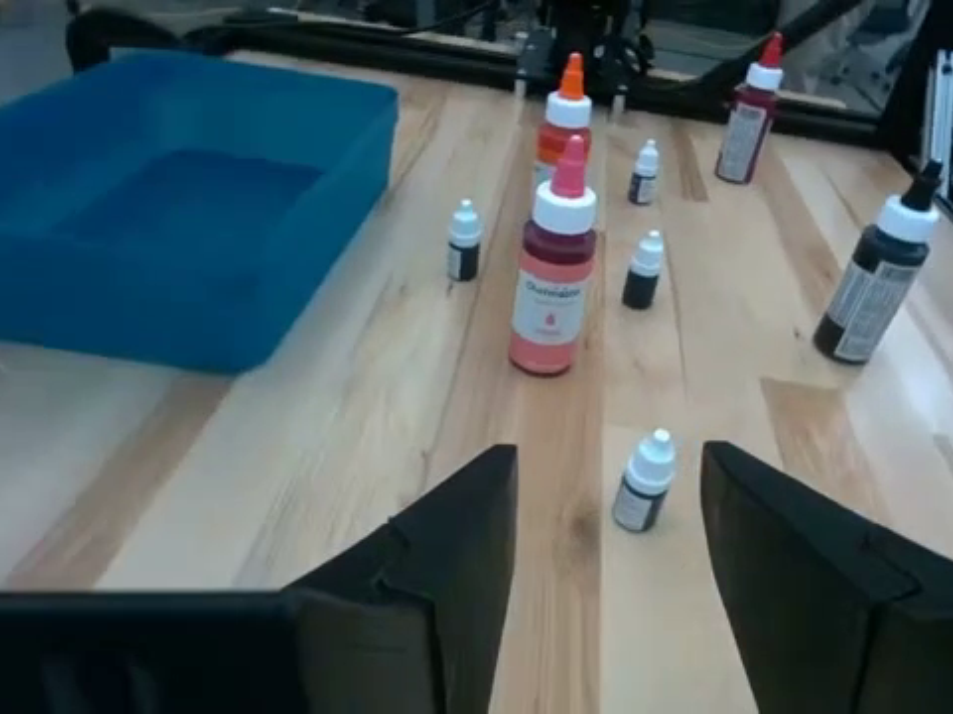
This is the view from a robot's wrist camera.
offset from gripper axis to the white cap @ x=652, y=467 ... Right: 0.027 m; down: 0.068 m.
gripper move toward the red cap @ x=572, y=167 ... Left: 0.004 m; up: 0.040 m; forward: 0.198 m.
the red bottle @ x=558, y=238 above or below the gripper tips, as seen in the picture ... Above.
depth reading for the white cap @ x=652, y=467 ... 0.250 m.
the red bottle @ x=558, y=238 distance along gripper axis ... 0.195 m.
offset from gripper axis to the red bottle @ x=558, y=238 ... Left: 0.010 m; up: 0.009 m.
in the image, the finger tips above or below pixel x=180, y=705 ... Above.
